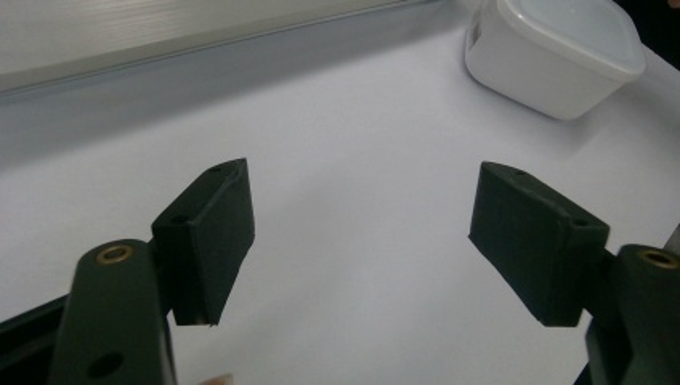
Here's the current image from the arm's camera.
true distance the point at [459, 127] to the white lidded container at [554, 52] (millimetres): 88
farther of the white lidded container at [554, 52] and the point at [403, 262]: white lidded container at [554, 52]
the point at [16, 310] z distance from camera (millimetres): 138
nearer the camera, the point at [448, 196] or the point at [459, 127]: point at [448, 196]
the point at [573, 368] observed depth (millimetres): 195
